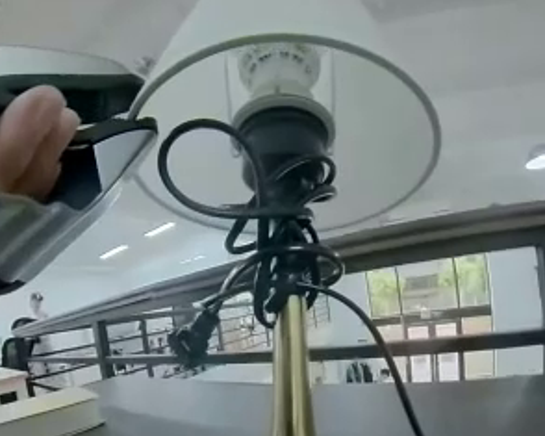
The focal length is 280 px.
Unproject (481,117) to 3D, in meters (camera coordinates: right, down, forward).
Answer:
(2.598, -1.465, 3.240)

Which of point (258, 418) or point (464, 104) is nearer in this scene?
point (258, 418)

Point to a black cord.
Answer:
(267,242)

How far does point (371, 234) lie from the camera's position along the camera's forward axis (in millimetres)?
516

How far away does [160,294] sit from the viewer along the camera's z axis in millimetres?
777

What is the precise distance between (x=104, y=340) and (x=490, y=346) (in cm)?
122.0

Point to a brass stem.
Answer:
(288, 401)

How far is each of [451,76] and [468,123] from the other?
2.642 feet

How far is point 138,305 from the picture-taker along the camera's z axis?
0.836 metres

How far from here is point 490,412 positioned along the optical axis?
0.205m

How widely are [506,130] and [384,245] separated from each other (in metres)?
4.297

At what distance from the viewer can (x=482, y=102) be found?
3066 mm

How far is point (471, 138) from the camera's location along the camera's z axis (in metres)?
3.522

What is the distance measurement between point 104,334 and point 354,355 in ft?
3.160

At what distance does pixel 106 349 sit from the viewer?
92.1 cm

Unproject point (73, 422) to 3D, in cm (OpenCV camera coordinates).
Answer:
(-29.7, 26.5, 27.9)

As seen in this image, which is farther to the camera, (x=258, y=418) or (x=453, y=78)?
(x=453, y=78)

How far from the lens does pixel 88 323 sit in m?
0.994

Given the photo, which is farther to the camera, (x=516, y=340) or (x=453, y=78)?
(x=453, y=78)
